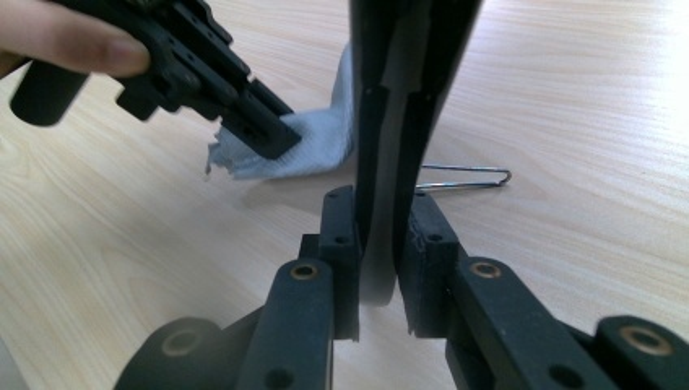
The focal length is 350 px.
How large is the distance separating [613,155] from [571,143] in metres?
0.022

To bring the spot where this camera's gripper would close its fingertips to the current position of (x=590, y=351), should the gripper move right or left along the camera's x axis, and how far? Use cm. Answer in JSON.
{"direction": "right", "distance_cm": 3.2}

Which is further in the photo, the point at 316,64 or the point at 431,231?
the point at 316,64

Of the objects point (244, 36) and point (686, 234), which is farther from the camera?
point (244, 36)

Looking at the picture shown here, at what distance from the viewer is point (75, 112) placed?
13.95 inches

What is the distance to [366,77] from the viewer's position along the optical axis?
0.187 feet

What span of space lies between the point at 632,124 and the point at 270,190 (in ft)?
0.753

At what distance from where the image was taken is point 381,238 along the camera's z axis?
0.087 metres

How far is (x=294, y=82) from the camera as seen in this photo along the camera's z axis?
30.8 cm

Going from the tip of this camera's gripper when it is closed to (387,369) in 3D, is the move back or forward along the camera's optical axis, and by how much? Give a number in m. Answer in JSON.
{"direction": "forward", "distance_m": 0.047}

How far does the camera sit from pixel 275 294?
64 mm

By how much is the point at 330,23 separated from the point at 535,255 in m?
0.292

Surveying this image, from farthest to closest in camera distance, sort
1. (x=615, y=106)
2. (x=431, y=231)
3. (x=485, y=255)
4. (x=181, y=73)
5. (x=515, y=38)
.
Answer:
(x=515, y=38) → (x=615, y=106) → (x=485, y=255) → (x=181, y=73) → (x=431, y=231)

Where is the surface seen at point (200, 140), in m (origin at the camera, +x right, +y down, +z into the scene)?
(-0.116, -0.044, 0.286)

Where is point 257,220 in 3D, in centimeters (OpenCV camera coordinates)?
(-5.5, 1.6, 22.6)

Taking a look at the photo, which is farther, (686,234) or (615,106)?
(615,106)

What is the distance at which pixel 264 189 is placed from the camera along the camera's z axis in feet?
0.789

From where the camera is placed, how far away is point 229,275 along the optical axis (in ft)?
0.674

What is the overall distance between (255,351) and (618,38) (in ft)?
1.083

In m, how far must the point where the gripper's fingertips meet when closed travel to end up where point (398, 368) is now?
0.087

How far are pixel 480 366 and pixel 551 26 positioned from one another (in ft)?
1.008

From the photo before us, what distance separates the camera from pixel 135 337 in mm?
194

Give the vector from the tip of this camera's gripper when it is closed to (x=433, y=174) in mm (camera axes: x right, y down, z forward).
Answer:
(47, -19, 108)

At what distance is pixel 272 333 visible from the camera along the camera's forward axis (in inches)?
2.15

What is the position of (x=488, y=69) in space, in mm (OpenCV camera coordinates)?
(110, -95, 267)

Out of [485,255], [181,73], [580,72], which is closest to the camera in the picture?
[181,73]

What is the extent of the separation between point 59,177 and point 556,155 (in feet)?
1.238
